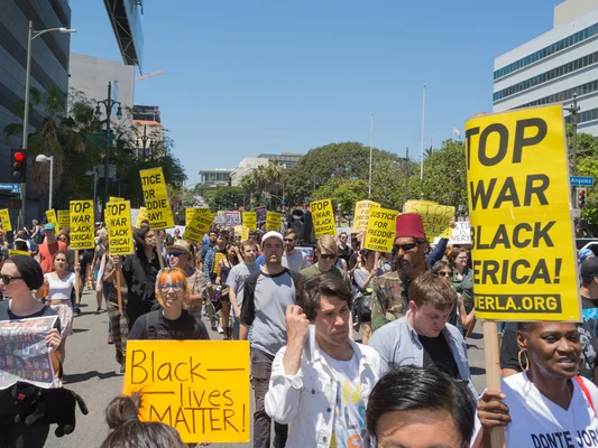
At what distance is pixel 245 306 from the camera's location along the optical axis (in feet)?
21.1

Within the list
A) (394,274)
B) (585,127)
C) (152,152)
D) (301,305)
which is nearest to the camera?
(301,305)

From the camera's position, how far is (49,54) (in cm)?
5505

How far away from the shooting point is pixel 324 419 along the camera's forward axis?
3.30 metres

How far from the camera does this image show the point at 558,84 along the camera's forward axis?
241 feet

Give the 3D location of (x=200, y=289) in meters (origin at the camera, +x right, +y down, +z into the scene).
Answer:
(-1.18, 0.78, 8.36)

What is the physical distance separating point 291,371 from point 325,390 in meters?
0.24

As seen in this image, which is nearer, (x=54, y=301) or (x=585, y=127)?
(x=54, y=301)

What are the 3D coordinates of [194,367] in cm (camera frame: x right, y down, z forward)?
(-66, 91, 445)

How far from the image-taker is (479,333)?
1448cm

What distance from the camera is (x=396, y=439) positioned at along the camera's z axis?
79.7 inches

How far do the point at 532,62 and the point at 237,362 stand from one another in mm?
79635

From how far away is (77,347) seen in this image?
1131cm

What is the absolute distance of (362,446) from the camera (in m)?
3.31

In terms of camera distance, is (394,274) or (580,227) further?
(580,227)

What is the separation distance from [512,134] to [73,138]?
40.3m

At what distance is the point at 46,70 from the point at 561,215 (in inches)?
2198

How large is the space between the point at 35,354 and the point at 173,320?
1210 millimetres

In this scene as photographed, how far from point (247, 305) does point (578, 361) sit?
3.64m

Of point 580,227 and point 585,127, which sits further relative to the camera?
point 585,127

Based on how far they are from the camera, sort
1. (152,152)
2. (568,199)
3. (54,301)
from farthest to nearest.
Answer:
(152,152), (54,301), (568,199)

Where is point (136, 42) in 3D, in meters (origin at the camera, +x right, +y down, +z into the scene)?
(-17.25, -19.32, 74.32)

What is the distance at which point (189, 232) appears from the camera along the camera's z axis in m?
13.7
